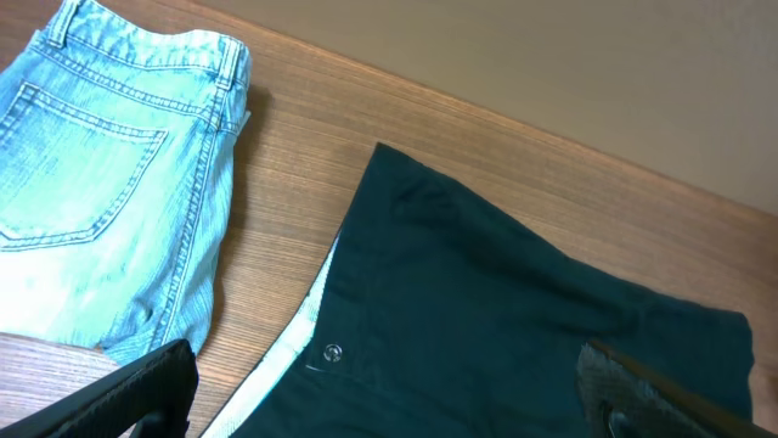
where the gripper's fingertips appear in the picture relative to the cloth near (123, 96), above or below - below
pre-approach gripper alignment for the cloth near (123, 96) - 9 inches to the left and 1 inch up
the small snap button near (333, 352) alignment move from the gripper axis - 2 inches to the left / 7 inches down
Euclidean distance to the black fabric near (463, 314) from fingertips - 13 inches
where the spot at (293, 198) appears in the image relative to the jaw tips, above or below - above
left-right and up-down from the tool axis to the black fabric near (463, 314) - 3 inches to the right / 7 inches down
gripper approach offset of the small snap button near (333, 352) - 8 inches
